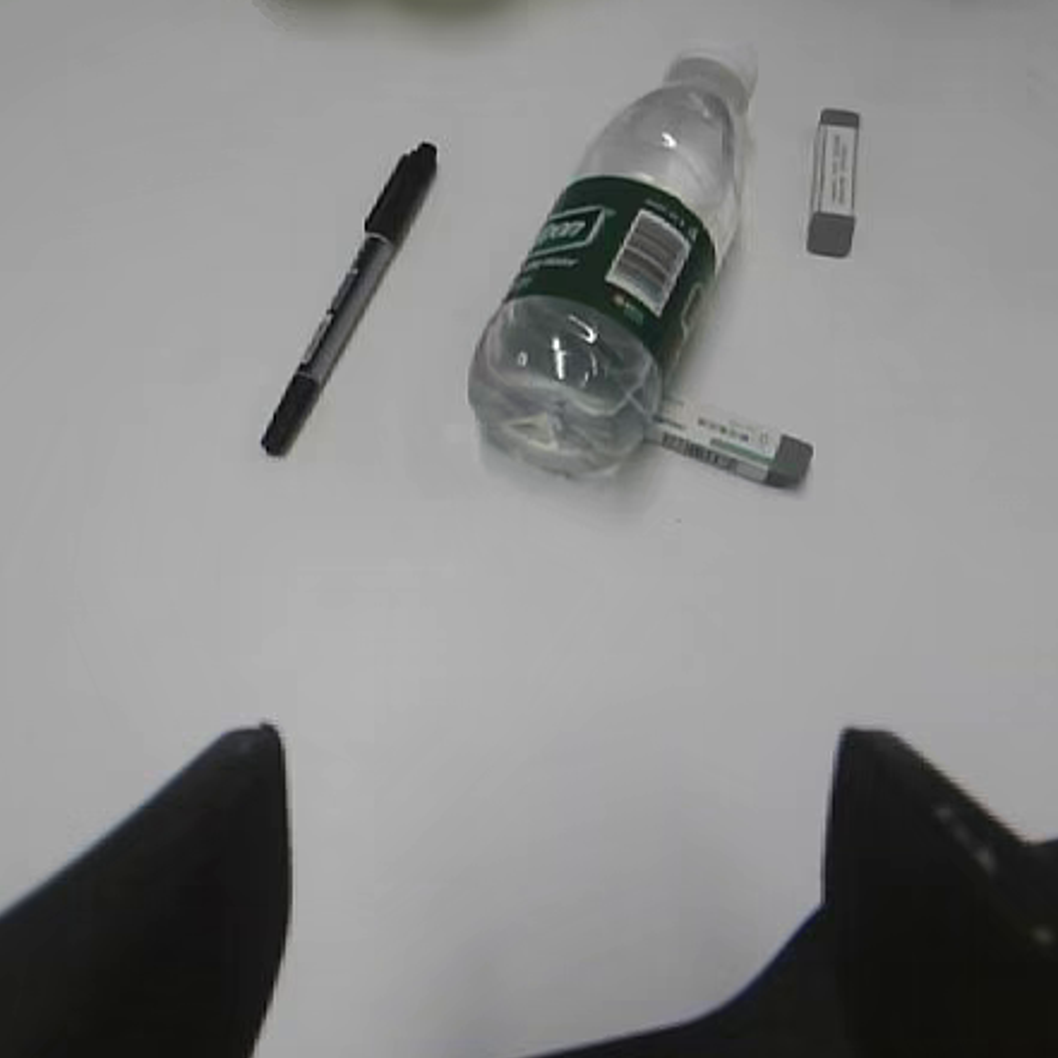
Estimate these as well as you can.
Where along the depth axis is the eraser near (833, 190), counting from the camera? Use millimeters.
Approx. 435 mm.

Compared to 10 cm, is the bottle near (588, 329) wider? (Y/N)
N.

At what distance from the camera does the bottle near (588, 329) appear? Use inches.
Approx. 13.7 in.

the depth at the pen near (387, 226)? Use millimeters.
Approx. 422 mm.

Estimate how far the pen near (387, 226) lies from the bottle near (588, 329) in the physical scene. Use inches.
Approx. 4.4 in.

